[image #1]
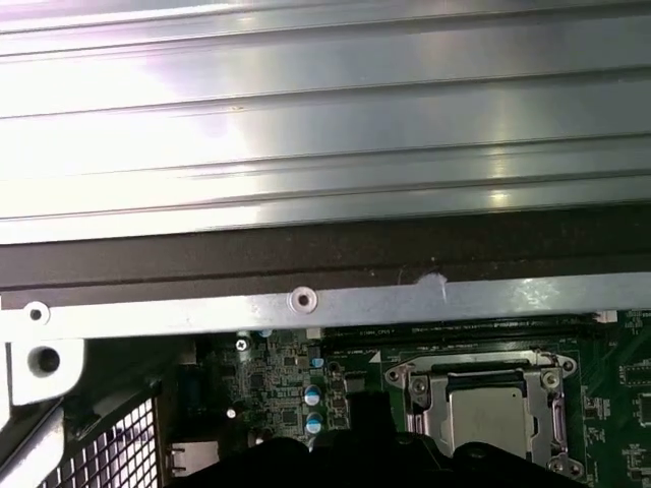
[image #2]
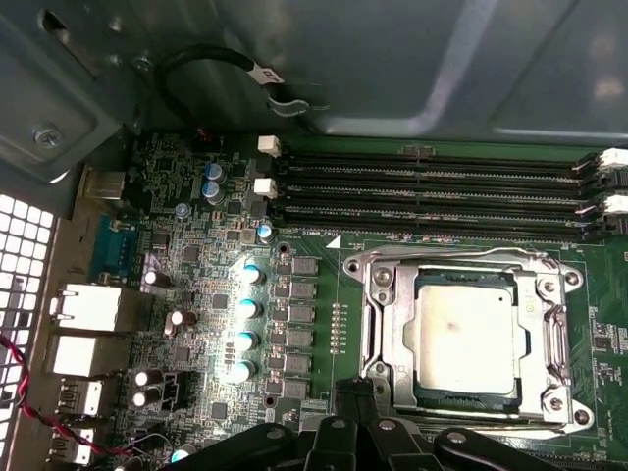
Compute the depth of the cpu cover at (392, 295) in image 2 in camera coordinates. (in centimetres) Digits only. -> 16.6
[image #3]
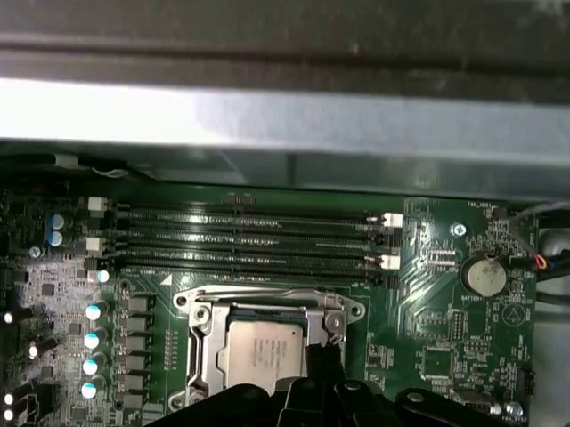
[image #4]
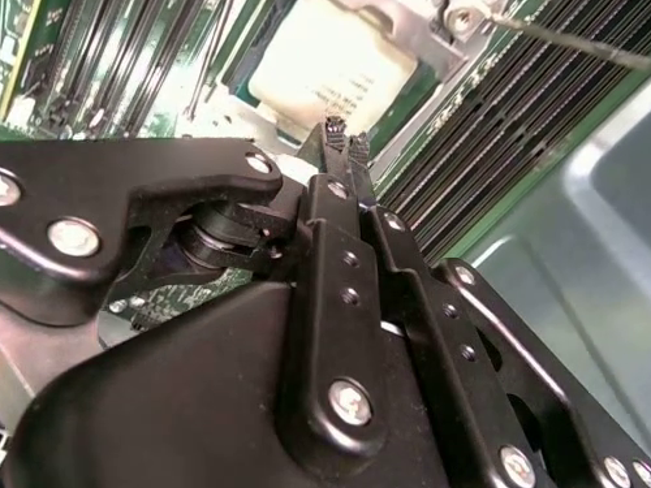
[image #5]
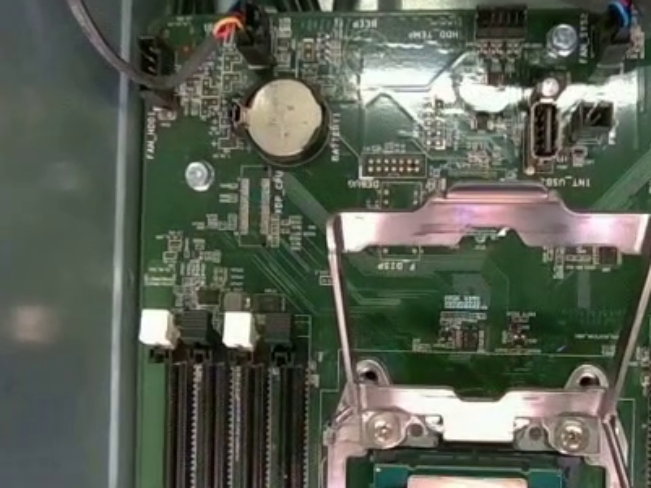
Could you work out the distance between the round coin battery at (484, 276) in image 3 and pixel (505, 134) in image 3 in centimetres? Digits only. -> 16.7
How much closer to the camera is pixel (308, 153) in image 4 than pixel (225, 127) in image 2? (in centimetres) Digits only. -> 2.6
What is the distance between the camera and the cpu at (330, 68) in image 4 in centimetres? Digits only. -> 16.2
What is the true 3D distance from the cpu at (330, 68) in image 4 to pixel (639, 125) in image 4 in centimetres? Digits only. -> 10.7
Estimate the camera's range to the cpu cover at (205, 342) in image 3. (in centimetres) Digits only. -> 18.5
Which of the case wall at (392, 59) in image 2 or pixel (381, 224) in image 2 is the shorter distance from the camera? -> case wall at (392, 59) in image 2
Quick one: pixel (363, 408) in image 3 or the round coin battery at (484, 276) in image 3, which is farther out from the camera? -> round coin battery at (484, 276) in image 3
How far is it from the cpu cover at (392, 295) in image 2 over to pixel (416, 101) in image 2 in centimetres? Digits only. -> 8.3
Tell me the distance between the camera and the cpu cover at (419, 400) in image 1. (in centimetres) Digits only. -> 21.5
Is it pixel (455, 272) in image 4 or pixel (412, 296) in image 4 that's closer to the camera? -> pixel (412, 296) in image 4
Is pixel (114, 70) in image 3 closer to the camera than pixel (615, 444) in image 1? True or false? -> True.
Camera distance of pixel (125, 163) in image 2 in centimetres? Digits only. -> 18.9
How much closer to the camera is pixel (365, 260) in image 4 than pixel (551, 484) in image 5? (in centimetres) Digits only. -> 4.1
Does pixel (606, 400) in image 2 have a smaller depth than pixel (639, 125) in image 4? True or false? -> True.
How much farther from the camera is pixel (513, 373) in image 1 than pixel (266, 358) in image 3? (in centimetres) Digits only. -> 3.2
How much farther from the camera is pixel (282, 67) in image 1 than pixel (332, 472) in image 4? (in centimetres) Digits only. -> 17.8
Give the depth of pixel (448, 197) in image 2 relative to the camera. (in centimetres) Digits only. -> 17.6
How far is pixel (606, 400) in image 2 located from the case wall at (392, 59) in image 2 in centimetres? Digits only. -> 15.9
